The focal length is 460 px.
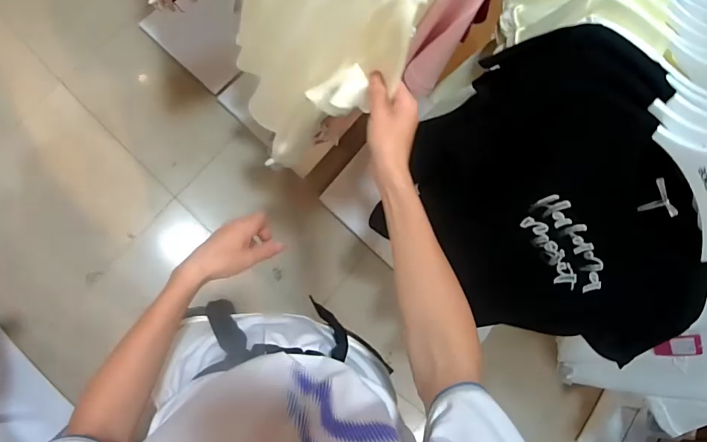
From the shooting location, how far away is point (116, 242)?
134.2cm

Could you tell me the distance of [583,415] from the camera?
2.027 m

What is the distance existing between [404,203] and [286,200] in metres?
1.063

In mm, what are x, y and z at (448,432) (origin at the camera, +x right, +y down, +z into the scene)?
(86, 178, 350)

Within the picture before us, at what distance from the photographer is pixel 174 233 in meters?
1.379

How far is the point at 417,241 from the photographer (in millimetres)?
490

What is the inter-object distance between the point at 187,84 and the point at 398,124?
4.024 ft

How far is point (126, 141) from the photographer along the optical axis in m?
1.419

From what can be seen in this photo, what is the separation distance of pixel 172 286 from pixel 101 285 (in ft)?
3.401

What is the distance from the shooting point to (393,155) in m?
0.498

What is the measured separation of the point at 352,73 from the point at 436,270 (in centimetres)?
25.1

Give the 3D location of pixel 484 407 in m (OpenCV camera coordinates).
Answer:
(0.119, 0.164, 0.365)

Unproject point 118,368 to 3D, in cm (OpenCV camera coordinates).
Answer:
(-22.9, 16.1, 40.7)

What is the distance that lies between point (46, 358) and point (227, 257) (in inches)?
47.01

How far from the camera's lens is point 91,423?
1.225ft

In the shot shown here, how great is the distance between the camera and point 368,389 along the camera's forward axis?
0.462 m

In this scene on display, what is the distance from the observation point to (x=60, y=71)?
132.0 centimetres
